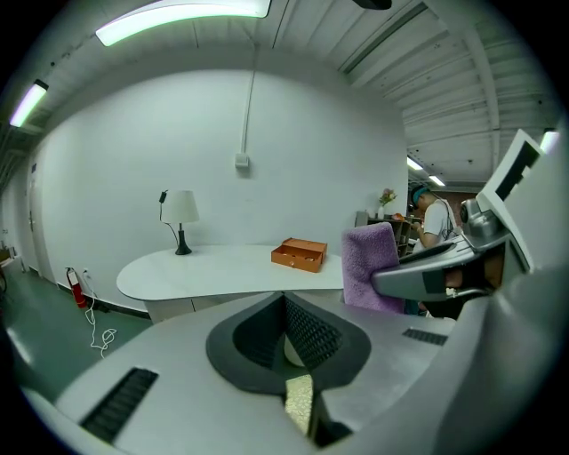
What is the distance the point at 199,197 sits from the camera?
796mm

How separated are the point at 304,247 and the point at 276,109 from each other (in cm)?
99.9

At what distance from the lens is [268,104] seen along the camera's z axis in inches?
30.76

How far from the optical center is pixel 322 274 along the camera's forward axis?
0.56m

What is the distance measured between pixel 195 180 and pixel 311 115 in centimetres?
99.7

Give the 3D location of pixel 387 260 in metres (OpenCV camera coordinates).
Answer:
(0.109, 0.034, 0.116)

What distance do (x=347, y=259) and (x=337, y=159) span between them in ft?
3.62

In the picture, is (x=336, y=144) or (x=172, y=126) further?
(x=336, y=144)

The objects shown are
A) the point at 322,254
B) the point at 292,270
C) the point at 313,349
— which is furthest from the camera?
the point at 322,254

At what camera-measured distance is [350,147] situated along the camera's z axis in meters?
0.99

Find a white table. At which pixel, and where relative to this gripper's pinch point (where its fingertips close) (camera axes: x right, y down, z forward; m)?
(223,271), offset (-0.262, 0.139, 0.437)

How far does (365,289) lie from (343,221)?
3.528ft

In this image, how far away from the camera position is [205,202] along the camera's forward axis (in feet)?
2.67

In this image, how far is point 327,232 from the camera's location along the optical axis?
42.25 inches

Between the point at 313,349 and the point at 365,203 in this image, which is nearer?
the point at 313,349

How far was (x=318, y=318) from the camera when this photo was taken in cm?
6.8

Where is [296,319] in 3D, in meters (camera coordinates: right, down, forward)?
(0.011, 0.067, 0.086)

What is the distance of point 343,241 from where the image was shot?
0.14 metres
